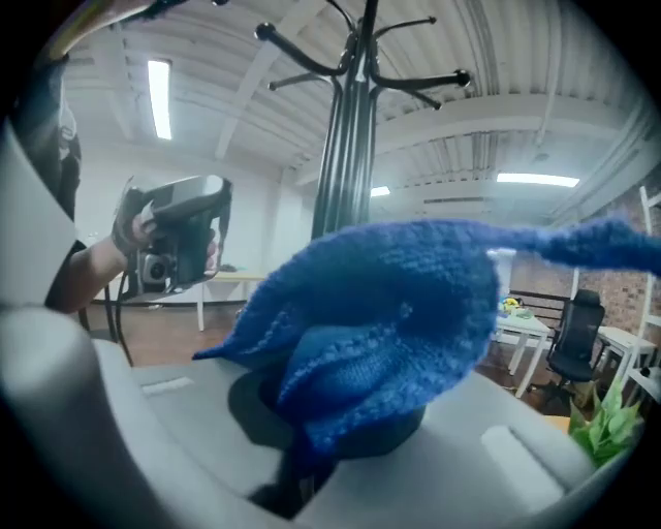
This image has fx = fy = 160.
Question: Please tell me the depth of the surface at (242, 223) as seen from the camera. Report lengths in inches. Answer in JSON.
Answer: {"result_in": 106.8}

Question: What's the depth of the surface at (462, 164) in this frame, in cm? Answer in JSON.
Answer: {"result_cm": 198.7}

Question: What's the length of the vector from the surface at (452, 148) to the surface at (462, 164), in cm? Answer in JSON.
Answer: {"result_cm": 50.0}

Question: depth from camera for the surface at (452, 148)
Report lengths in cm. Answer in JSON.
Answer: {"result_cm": 171.2}

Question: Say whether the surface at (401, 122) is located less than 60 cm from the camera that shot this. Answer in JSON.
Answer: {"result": false}

